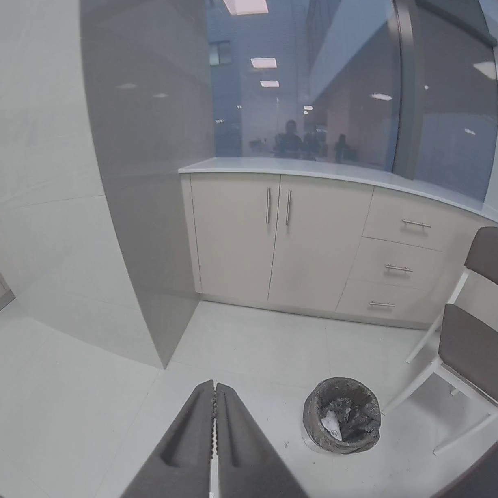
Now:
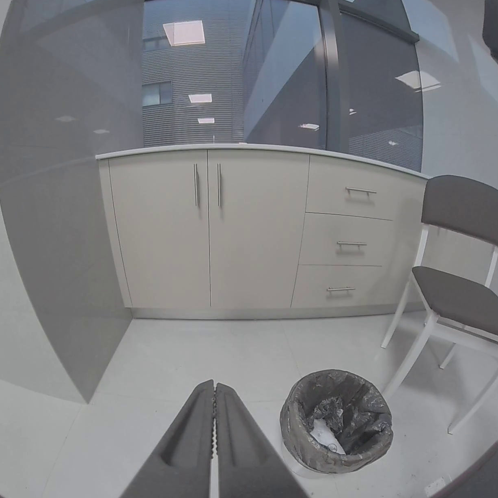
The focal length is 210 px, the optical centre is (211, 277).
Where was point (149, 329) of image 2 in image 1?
[213, 311]
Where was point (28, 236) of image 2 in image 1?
[136, 258]
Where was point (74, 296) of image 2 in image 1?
[164, 293]
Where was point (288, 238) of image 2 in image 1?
[343, 256]
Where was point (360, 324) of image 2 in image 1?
[393, 335]
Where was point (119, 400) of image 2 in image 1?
[189, 369]
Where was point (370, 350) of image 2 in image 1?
[394, 362]
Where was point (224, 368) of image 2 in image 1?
[269, 354]
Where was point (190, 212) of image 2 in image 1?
[260, 226]
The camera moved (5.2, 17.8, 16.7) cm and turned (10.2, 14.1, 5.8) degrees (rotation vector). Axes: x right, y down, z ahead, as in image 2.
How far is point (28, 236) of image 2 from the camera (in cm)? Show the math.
Same point in image 1: (136, 258)
Lens distortion: too large to triangulate
Depth: about 40.0 cm
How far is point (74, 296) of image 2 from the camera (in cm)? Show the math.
Same point in image 1: (164, 293)
Lens distortion: too large to triangulate
Depth: about 59.4 cm
